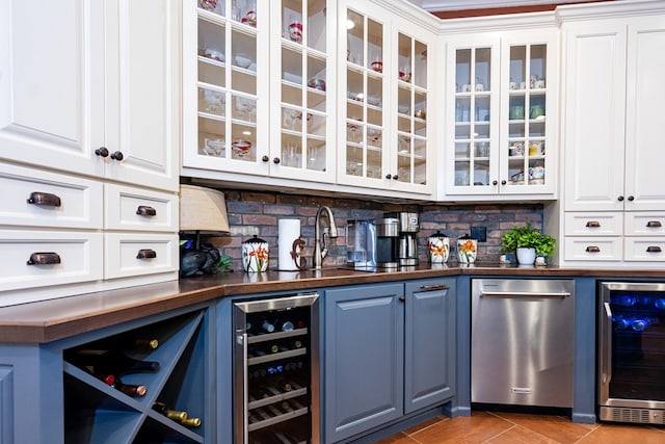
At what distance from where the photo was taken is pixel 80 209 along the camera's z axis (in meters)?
1.07

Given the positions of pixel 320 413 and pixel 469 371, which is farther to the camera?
pixel 469 371

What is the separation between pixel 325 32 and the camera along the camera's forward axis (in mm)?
2088

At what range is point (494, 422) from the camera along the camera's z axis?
222 centimetres

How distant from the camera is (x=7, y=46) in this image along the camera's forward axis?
874mm

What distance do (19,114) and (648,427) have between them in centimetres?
326

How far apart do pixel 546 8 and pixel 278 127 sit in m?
2.46

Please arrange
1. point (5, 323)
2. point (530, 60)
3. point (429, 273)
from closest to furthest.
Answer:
point (5, 323) < point (429, 273) < point (530, 60)

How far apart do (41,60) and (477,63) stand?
255cm

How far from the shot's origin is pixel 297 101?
6.58 feet

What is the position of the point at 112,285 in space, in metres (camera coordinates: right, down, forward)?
(-0.71, 0.20, 1.20)

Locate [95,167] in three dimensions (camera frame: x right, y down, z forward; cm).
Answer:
(-71, -16, 111)

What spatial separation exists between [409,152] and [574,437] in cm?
190

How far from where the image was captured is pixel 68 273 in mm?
1038

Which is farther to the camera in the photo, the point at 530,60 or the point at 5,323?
the point at 530,60

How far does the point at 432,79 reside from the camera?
2600 millimetres

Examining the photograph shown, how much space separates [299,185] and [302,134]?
0.90 ft

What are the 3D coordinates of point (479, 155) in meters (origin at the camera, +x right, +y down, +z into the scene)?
(1.05, -0.47, 2.66)

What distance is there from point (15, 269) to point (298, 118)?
55.8 inches

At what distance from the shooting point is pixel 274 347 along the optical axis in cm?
162

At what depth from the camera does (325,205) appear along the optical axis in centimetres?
251

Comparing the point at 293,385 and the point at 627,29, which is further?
the point at 627,29

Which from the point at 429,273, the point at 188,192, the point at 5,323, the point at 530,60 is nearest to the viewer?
the point at 5,323
